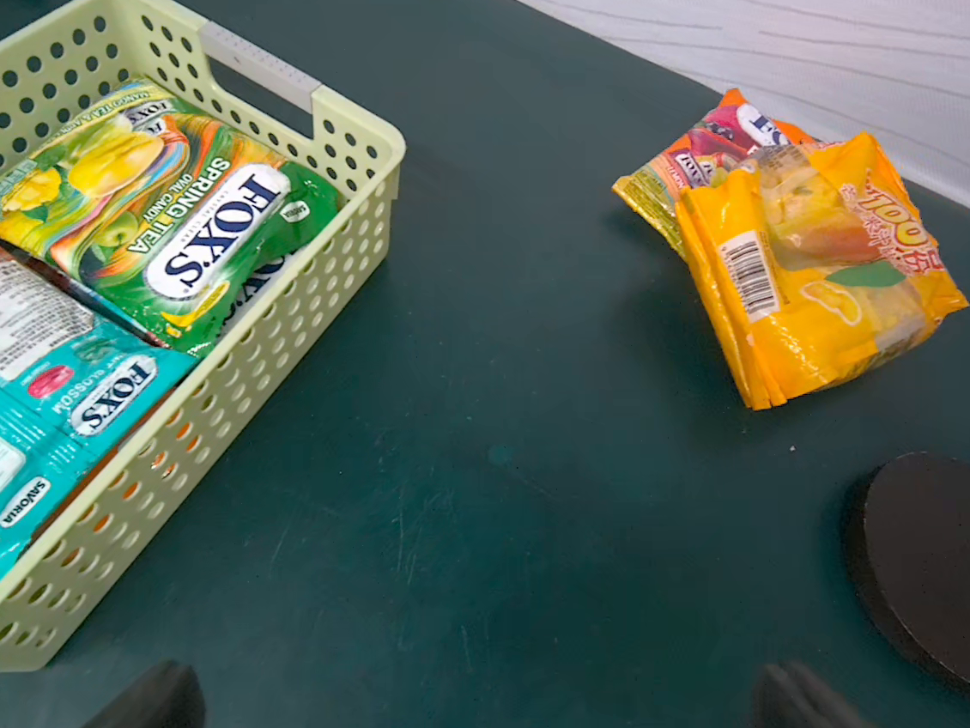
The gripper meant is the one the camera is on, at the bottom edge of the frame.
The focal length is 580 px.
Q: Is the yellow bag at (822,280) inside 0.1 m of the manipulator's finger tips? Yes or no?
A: No.
